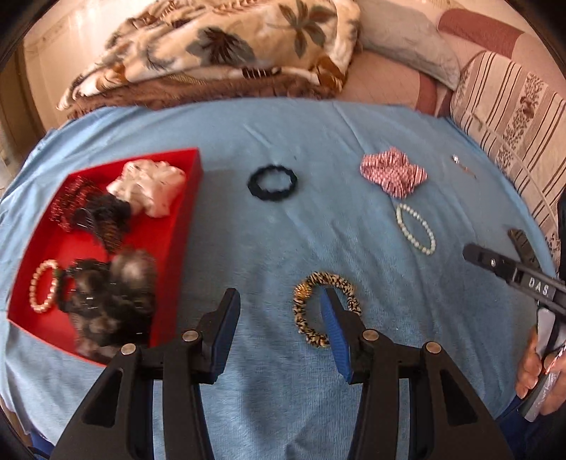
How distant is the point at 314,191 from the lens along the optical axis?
24.2 cm

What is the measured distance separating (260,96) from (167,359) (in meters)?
0.517

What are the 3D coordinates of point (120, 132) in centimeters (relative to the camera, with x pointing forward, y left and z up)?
(32.6, 34.1, 22.2)

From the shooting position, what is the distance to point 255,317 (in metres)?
0.156

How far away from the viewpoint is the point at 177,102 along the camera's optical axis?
1.289 feet

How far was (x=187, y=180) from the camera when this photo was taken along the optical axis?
194 mm

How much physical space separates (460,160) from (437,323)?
0.395 m

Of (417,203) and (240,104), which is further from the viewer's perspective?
(240,104)

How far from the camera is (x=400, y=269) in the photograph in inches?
7.37

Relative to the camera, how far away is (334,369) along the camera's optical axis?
13.3 centimetres

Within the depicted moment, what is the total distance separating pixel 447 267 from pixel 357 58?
1.695 ft

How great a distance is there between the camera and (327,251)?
0.648 feet

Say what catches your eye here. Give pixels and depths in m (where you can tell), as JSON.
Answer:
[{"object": "bed", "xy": [318, 142], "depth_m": 0.304}, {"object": "leopard scrunchie", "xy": [323, 310]}, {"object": "red tray", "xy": [176, 241], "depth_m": 0.166}]

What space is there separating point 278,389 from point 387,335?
96 millimetres

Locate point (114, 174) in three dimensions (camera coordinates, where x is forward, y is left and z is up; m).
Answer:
(0.225, 0.230, 0.087)

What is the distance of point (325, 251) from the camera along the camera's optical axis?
0.646 feet

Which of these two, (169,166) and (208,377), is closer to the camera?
(208,377)

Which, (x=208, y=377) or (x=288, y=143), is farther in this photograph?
(x=288, y=143)
